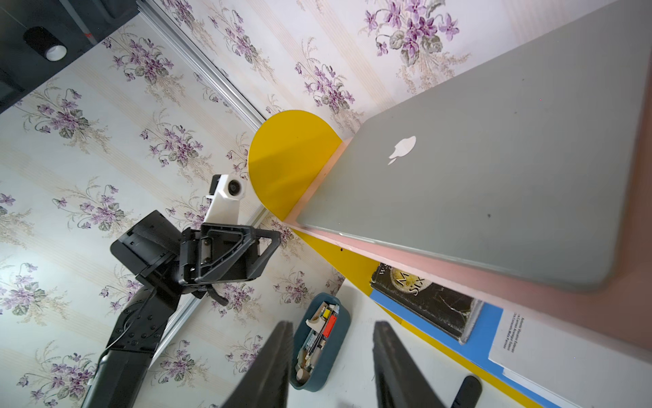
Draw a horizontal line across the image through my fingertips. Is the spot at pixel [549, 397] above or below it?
Below.
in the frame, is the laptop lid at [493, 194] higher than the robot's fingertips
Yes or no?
Yes.
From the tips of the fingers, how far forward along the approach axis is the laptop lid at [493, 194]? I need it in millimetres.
About 62 mm.
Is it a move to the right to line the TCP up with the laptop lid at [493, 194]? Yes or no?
Yes.
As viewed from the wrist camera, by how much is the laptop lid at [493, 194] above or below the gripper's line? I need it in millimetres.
Up: 31 mm.
